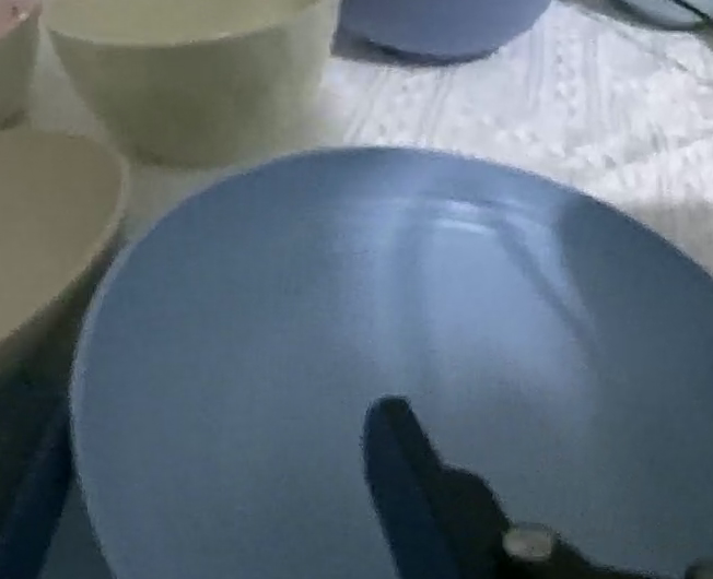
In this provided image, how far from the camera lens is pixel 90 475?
0.340ft

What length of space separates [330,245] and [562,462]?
92 mm

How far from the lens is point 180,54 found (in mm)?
201

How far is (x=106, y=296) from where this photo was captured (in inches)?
5.31

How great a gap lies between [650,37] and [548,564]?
352 millimetres

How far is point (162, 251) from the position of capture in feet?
0.512

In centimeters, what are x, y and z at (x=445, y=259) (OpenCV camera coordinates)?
(2.8, -0.9, 20.9)

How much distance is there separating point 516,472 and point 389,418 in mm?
69

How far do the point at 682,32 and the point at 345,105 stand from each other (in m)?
0.226

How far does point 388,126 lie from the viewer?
278 millimetres

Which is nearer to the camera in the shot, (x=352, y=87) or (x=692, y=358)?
(x=692, y=358)

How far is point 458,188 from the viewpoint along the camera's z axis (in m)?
0.217

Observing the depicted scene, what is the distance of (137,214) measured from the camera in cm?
23.7

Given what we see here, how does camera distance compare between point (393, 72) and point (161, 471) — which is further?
point (393, 72)

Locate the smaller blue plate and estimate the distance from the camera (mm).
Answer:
[460, 329], 195 mm

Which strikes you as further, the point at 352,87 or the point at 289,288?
the point at 352,87

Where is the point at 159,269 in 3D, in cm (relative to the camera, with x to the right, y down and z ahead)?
(-4.7, -0.5, 15.4)

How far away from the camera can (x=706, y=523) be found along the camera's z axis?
0.490 ft
